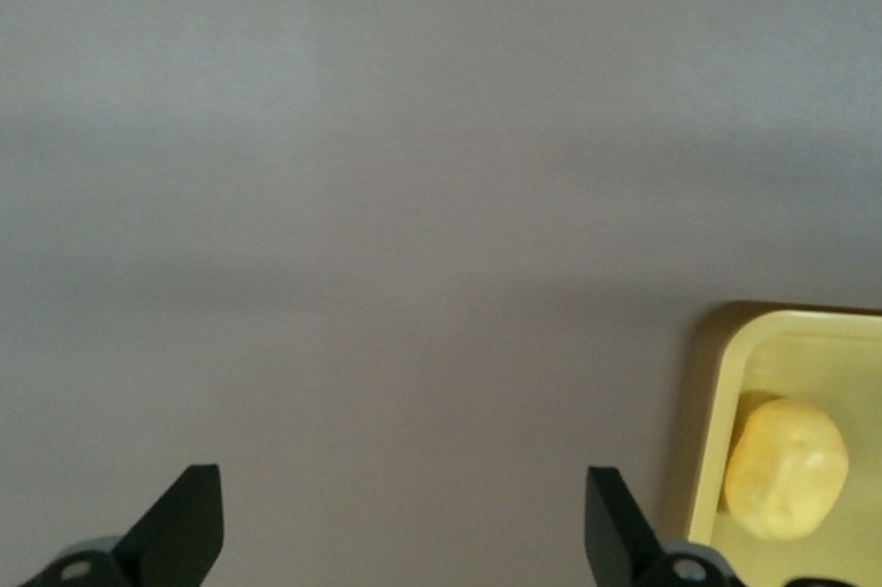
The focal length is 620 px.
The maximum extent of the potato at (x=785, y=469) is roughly 3.5 inches.
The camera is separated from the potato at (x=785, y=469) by 14.4 inches.
